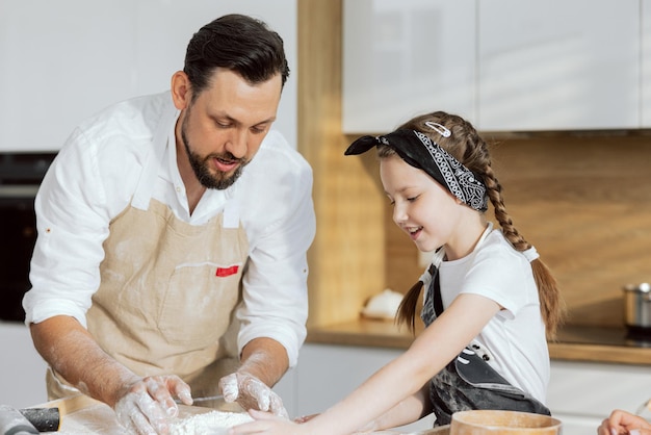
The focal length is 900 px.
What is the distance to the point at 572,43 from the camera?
8.63 feet

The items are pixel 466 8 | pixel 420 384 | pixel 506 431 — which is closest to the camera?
pixel 506 431

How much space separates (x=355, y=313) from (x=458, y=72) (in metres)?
0.89

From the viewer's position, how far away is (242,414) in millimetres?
1358

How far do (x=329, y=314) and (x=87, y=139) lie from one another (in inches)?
54.6

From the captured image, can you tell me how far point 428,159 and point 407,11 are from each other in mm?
1504

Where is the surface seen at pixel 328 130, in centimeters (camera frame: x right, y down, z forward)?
(1, -28, 288)

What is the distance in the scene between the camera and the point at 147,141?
67.9 inches

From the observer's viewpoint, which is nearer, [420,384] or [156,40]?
[420,384]

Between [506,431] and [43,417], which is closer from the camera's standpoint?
[506,431]

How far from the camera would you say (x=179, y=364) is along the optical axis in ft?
5.99

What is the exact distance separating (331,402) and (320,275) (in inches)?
15.7

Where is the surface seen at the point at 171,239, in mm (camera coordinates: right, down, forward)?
(-297, 43, 1732)

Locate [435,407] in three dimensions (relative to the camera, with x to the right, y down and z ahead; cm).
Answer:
(18, 32, 151)

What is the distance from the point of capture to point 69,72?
3.06 meters

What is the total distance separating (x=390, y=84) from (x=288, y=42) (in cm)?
35

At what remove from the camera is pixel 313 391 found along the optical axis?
2756mm

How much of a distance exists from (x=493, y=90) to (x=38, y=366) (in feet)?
5.71

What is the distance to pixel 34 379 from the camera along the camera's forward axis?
3.02 meters

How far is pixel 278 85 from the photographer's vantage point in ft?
5.24

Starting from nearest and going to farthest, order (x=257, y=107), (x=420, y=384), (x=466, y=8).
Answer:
(x=420, y=384)
(x=257, y=107)
(x=466, y=8)

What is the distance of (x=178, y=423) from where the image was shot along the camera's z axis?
1.34 metres

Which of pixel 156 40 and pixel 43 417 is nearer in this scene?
pixel 43 417
